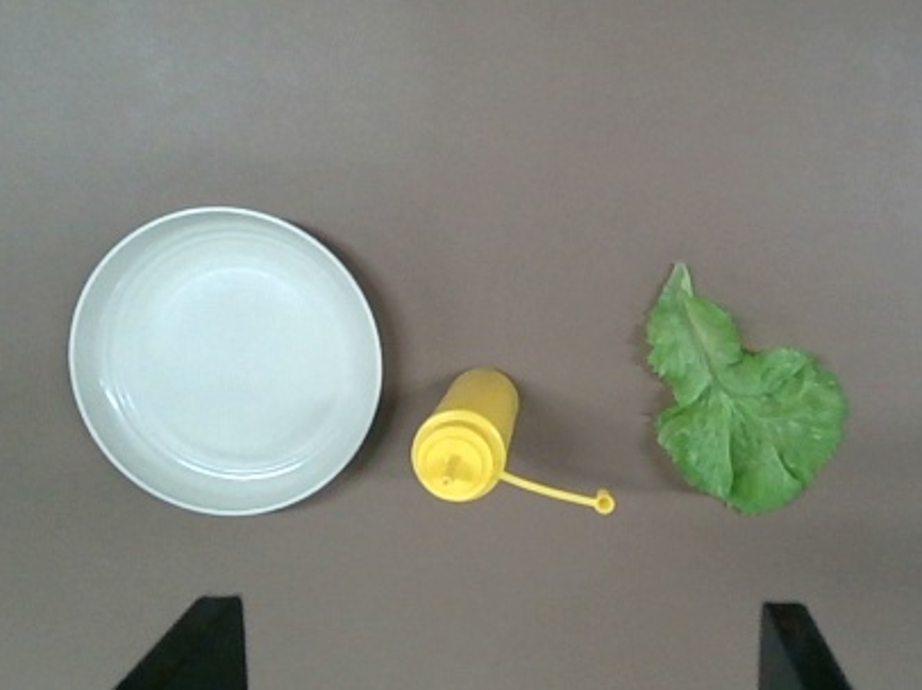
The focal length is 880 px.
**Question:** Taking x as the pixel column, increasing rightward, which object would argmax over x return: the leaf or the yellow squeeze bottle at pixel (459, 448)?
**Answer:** the leaf

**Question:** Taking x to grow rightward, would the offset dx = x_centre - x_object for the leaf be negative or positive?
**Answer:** negative

